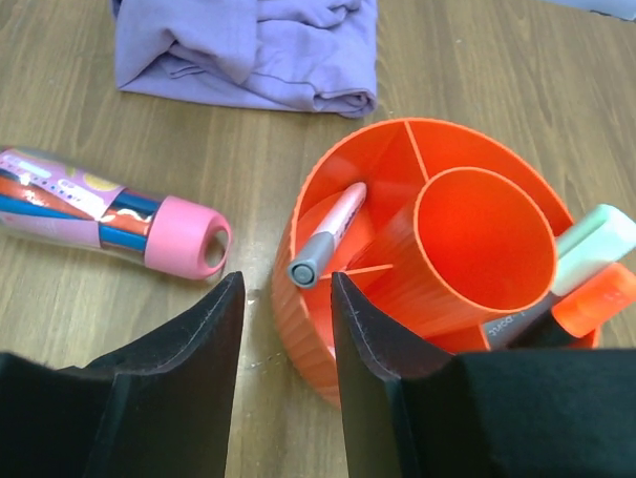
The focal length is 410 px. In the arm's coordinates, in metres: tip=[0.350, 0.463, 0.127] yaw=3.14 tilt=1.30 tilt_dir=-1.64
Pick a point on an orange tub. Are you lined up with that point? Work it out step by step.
Orange tub: pixel (445, 186)
Going straight down, the gripper lands at: (251, 335)
Offset right in the picture ~ 0.069 m
Offset up in the picture ~ 0.045 m
Picture right, in the arm's axes = (cos(yaw), sin(yaw)) = (cos(3.14), sin(3.14)) = (-1.000, 0.002)
Picture up, in the arm's axes = (-sin(yaw), cos(yaw)) = (-0.002, -1.000)
Move = offset right * picture right + offset up * picture up = 0.069 * (-1.000, 0.002) + 0.045 * (-0.002, -1.000) = (-0.069, -0.045) m
Goal = tip + move = (0.350, 0.463) + (-0.069, -0.045) = (0.281, 0.418) m
Distance to move = sqrt((-0.069)**2 + (-0.045)**2) = 0.082 m
Lined up (within 0.02 m)? 0.082 >= 0.02, so no
